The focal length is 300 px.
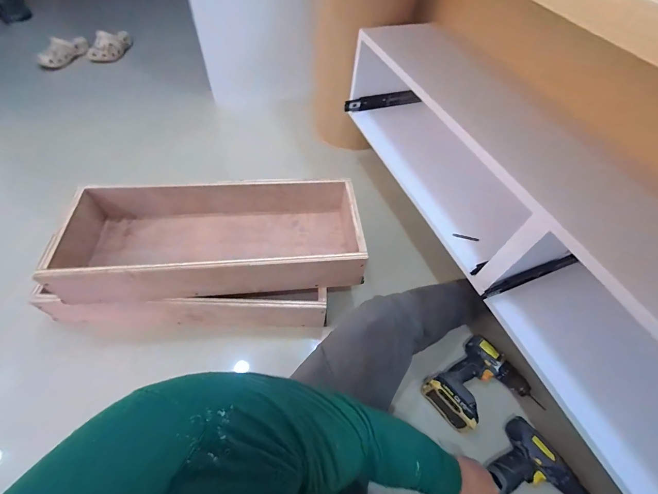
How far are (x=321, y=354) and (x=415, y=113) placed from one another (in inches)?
34.03

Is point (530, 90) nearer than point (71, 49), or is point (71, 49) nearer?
point (530, 90)

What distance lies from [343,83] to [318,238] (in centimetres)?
64.2

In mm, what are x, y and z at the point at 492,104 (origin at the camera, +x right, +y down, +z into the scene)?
(423, -369, 790)

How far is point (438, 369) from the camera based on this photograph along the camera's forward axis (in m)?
0.76

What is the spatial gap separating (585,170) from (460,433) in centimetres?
62.9

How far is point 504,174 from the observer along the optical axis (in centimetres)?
56.1

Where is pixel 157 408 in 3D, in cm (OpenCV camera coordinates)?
(-11.4, 10.7, 20.1)

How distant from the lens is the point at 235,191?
2.583 feet

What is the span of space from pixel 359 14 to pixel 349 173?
1.644ft

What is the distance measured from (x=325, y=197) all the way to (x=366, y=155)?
40.3 cm

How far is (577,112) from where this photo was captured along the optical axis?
639 millimetres

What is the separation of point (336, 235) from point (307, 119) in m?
0.63

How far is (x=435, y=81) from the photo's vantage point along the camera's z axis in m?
0.88

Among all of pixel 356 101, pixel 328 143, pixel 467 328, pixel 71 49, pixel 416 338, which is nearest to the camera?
pixel 416 338

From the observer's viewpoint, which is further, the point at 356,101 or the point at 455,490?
the point at 356,101

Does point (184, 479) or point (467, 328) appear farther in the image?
point (467, 328)

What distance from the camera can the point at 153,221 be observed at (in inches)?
30.11

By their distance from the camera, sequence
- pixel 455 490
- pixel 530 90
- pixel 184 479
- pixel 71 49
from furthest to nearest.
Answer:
1. pixel 71 49
2. pixel 530 90
3. pixel 455 490
4. pixel 184 479

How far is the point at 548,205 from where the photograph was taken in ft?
2.35

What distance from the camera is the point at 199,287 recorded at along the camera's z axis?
2.229 ft

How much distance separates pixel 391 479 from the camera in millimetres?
406

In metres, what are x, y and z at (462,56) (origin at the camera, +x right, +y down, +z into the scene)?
(0.352, -0.504, 0.805)
